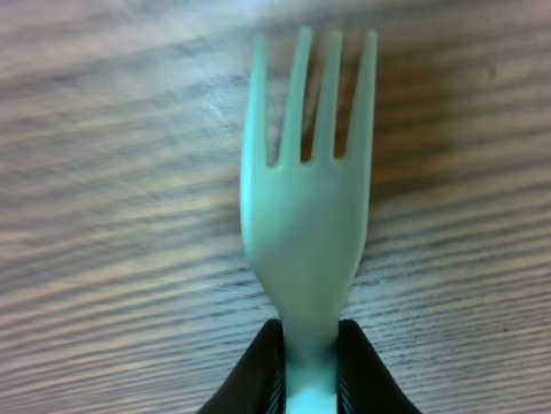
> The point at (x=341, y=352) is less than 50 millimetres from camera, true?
nope
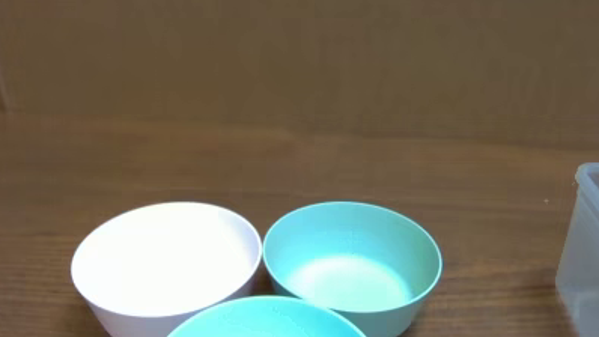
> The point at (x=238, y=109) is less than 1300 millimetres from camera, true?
yep
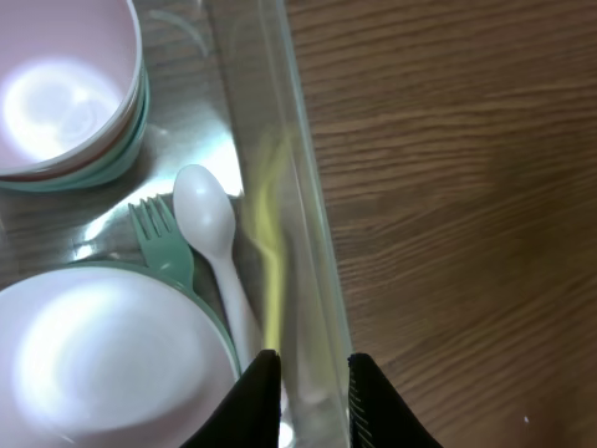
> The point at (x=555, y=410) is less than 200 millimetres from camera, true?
nope
